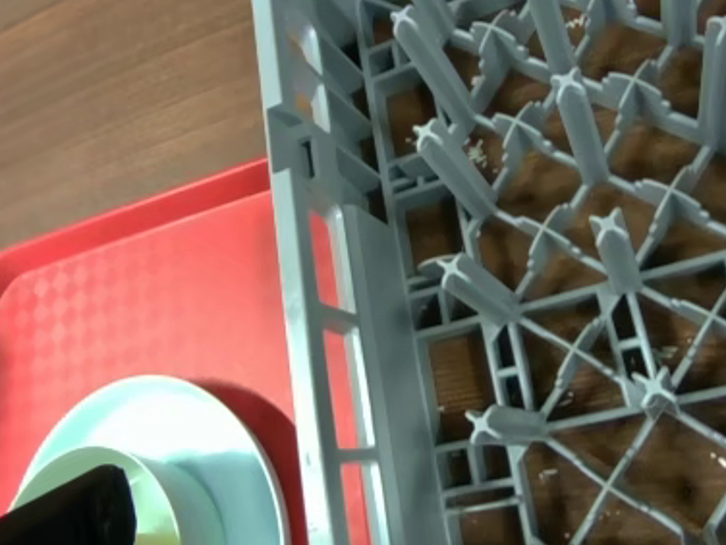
How far left/right must the TCP travel to sit in line with the red tray at pixel (141, 292)? Tell me briefly.

17.7 cm to the left.

What about the light-blue plate at pixel (151, 416), within 10 cm of the jaw tips? True or false?

false

What forward distance along the tool axis separates the fingertips from the red tray at pixel (141, 292)? Tell me briefly.

26.6 cm more.

